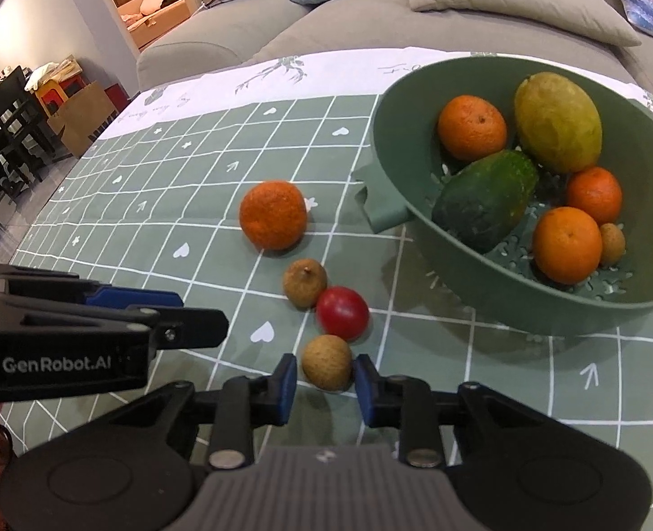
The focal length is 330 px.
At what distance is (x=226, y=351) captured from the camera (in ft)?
0.64

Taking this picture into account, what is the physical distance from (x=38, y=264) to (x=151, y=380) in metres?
0.30

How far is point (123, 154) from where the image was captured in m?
0.41

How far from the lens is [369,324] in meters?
0.18

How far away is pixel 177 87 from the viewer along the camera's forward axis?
20.44 inches

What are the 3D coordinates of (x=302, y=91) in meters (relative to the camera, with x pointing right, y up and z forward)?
(-0.029, 0.209, 0.367)

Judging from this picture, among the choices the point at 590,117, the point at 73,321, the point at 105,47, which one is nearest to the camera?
the point at 73,321

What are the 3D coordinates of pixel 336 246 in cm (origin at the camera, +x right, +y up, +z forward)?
(0.6, 1.2, 22.0)

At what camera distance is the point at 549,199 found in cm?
20.2

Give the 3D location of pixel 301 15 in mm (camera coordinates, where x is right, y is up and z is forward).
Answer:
(-65, 658, 707)

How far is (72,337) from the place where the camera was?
0.07 m

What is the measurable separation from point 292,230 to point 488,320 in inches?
5.03

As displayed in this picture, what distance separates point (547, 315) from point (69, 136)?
85.61 inches

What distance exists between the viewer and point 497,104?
0.20m

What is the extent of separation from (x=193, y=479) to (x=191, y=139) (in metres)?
0.40

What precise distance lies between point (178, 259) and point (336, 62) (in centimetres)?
34.0

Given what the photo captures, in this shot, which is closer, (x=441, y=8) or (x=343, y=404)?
(x=343, y=404)

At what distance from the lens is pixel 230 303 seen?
8.46 inches

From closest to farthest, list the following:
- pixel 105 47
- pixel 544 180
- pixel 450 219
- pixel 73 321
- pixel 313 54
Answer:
pixel 73 321 < pixel 450 219 < pixel 544 180 < pixel 313 54 < pixel 105 47

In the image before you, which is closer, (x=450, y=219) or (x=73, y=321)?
(x=73, y=321)

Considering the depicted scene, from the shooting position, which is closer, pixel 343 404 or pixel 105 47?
pixel 343 404

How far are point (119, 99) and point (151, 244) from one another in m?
2.00

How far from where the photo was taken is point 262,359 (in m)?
0.19
